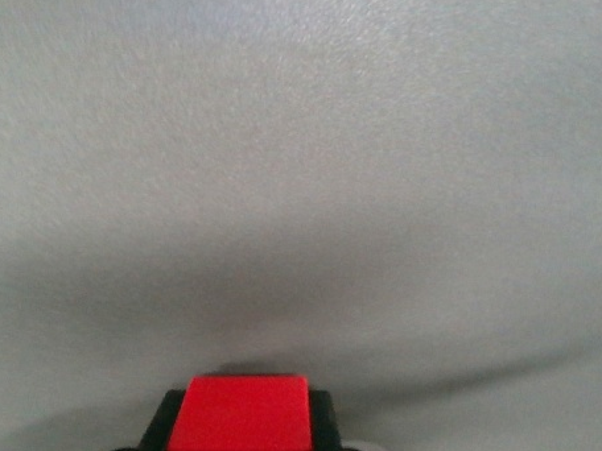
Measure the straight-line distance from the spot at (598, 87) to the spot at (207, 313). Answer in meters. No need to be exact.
About 0.13 metres
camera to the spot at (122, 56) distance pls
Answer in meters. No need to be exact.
About 0.14 metres
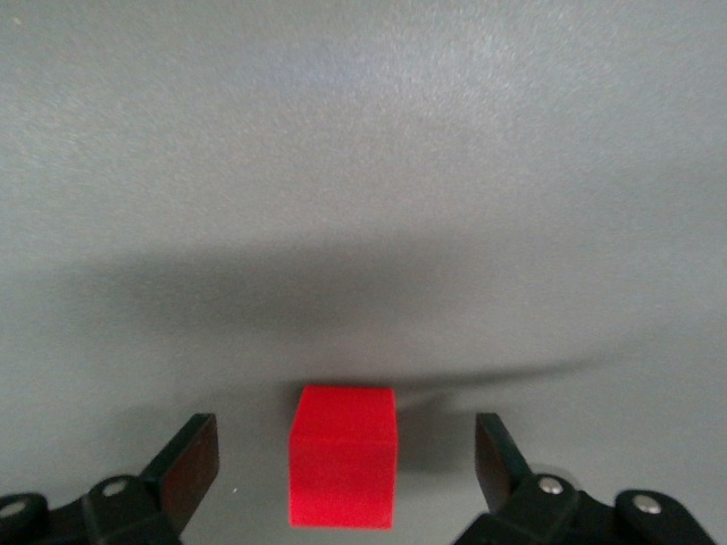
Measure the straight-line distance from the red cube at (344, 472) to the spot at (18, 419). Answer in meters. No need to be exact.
About 0.13 metres
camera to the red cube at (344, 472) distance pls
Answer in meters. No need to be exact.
About 0.13 metres
